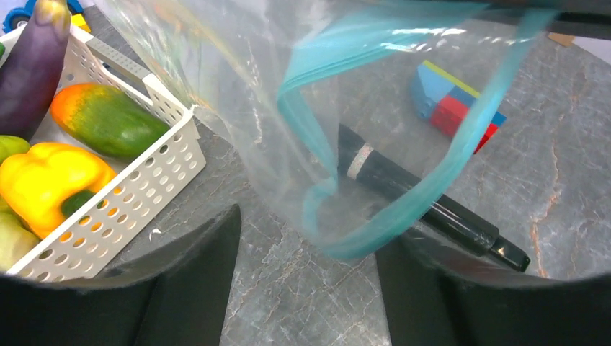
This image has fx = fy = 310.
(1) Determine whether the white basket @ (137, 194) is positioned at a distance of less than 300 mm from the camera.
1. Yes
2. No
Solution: 1. Yes
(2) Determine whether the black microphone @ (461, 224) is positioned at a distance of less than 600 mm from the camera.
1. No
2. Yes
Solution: 2. Yes
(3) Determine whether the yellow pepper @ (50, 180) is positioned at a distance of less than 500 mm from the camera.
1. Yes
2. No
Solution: 1. Yes
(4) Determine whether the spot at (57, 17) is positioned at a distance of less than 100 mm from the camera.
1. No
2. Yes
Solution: 1. No
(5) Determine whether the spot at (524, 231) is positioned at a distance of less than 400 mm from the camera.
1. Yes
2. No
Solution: 1. Yes
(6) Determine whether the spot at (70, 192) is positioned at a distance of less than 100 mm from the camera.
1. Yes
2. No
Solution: 2. No
